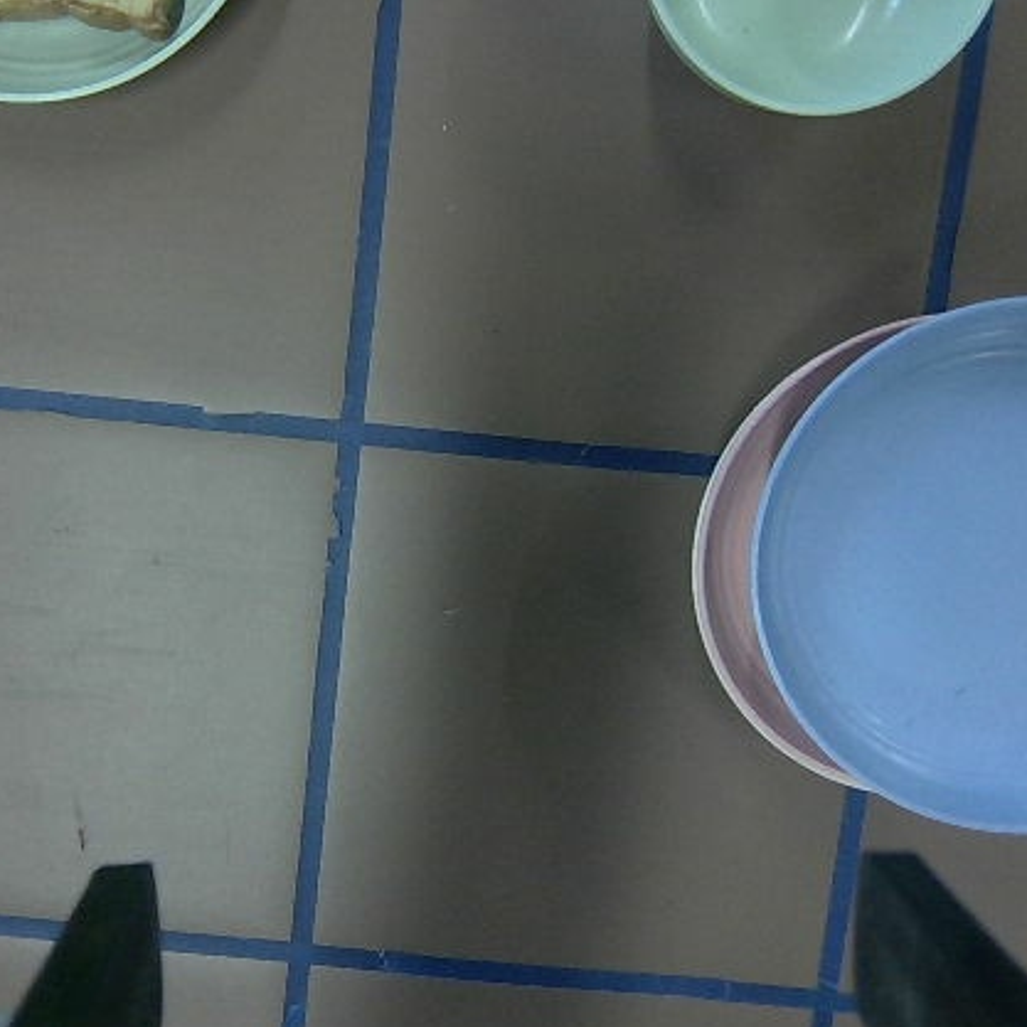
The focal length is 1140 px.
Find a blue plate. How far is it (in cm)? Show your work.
Location: (976, 525)
Edge pixels: (971, 306), (971, 826)
Apparent size = 826 - 306 = 520 px
True size ≈ 20.9 cm
Distance = focal length · true size / apparent size = 1140 · 20.9 / 520 = 45.8 cm
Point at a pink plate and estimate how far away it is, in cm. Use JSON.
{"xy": [725, 533], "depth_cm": 47.9}
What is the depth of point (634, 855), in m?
0.517
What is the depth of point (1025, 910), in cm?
52.1
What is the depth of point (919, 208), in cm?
48.2
